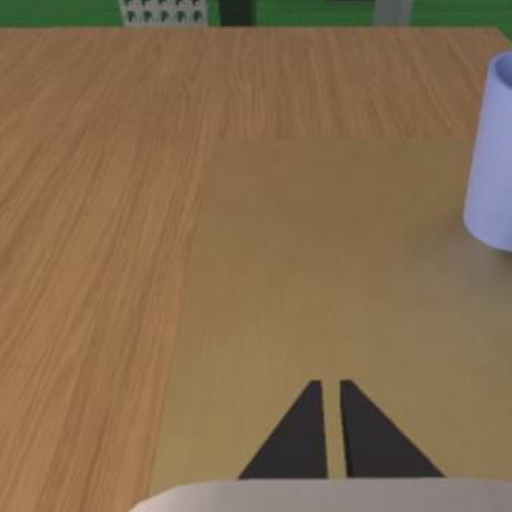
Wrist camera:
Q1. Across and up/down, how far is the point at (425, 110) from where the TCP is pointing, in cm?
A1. 10.6 cm to the right, 5.8 cm up.

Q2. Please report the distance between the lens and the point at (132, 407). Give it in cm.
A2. 21.8 cm.

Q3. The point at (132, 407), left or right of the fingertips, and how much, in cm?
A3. 8.8 cm to the left.

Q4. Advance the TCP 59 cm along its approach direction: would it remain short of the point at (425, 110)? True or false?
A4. False.

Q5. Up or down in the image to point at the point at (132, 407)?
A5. Down.

